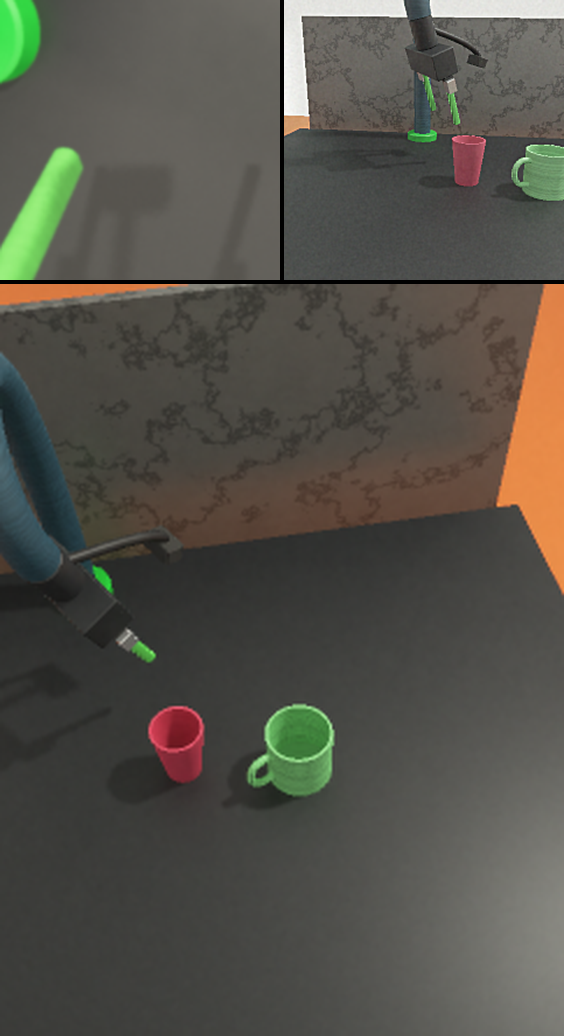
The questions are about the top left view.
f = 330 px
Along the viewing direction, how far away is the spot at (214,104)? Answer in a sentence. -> Along the camera's viewing axis, the spot at (214,104) is 9.3 inches out.
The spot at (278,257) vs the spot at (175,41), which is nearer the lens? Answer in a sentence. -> Comparing the spot at (278,257) and the spot at (175,41), the smaller distance from the camera belongs to the spot at (175,41).
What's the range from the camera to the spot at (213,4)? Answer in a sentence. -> Relative to the camera, the spot at (213,4) sits at a depth of 8.2 inches.
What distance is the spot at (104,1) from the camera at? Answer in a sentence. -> The distance between the lens and the spot at (104,1) is 9.3 inches.
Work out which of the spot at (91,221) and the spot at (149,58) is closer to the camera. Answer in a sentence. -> Between the spot at (91,221) and the spot at (149,58), the lens is nearest to the spot at (149,58).
